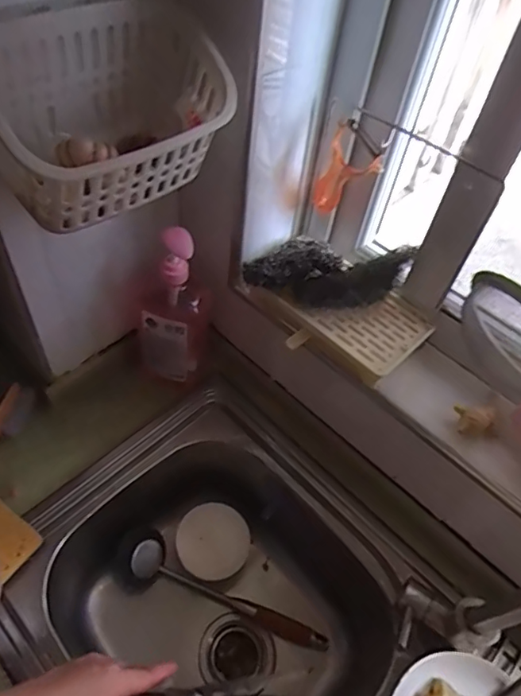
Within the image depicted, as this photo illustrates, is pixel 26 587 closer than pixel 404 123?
No

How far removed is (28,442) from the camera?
2.269 ft

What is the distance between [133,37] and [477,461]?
563 mm

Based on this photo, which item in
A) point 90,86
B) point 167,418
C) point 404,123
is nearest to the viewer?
point 90,86

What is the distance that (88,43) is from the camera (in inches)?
17.76

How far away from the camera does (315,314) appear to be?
62.3cm

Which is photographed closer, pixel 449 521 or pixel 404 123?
pixel 404 123

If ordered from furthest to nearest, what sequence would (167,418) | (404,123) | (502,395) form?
(167,418), (502,395), (404,123)

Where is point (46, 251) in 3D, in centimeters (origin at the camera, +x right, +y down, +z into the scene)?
(-24.2, -10.9, 56.7)

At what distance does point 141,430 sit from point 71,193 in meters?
0.41

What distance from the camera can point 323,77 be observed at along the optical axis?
1.809ft

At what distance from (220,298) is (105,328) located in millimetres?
175

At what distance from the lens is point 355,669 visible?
0.73m

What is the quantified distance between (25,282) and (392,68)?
458 millimetres

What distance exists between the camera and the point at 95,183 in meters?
0.41

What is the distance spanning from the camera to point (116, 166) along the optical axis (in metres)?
0.40

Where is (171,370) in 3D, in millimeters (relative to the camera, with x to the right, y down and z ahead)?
(-127, 32, 725)

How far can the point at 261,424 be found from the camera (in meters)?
0.77

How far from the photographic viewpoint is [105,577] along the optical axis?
30.23 inches

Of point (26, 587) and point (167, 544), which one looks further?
point (167, 544)

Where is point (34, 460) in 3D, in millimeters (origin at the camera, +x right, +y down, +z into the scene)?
(-311, 154, 691)

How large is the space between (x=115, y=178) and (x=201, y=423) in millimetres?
431

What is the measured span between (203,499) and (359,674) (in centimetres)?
32.9
